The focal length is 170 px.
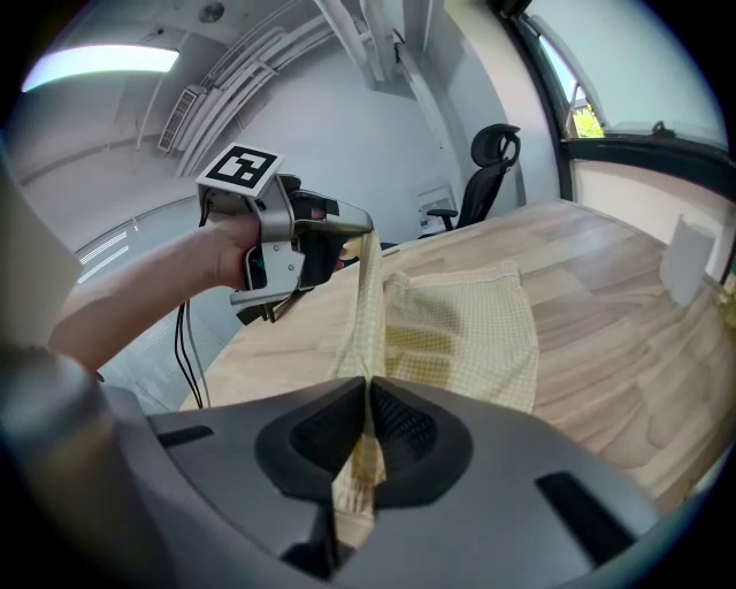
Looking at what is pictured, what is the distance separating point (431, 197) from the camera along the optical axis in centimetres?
160.5

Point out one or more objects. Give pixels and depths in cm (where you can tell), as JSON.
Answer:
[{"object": "pants", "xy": [466, 328], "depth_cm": 21.1}, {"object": "cloth", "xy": [370, 299]}]

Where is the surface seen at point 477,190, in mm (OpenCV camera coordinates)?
(362, -333, 468)

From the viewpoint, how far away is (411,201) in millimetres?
1678

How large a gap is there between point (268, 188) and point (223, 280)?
0.094 m

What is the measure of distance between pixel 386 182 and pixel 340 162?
1.753ft

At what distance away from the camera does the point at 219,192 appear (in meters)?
0.116

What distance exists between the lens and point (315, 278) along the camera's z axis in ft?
0.690

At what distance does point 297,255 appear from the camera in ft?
0.517

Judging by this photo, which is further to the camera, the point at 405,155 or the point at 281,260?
the point at 405,155

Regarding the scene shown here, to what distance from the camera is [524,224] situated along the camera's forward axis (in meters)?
0.351

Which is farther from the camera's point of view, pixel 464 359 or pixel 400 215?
pixel 400 215

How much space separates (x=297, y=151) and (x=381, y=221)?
1.261 m

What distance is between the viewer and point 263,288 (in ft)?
0.446

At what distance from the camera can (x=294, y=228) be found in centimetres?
16.5

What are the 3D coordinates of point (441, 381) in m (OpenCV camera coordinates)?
(0.081, 0.100, 0.171)

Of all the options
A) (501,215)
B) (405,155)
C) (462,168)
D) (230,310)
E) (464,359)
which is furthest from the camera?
(230,310)

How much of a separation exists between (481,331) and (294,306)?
56.6 cm
